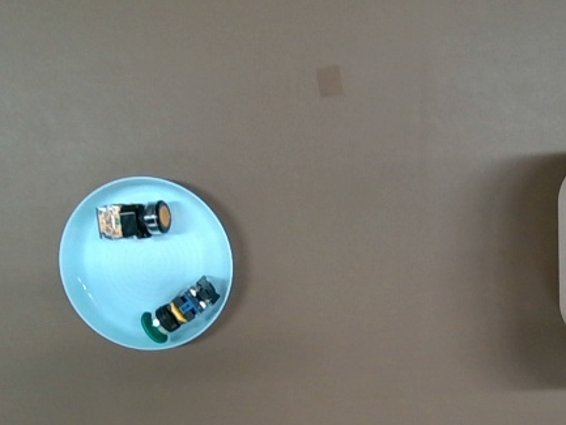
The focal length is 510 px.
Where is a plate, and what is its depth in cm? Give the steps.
Pixel: (99, 283)
Opposite edges: (59, 263), (233, 263)
Size in pixels = 233 − 59 = 174 px
Physical size ≈ 18.6 cm
Depth = focal length × physical size / size in pixels = 510 × 18.6 / 174 = 54.5 cm
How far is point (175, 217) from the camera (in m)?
0.537
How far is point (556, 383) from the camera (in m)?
0.552
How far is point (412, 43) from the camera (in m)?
0.508
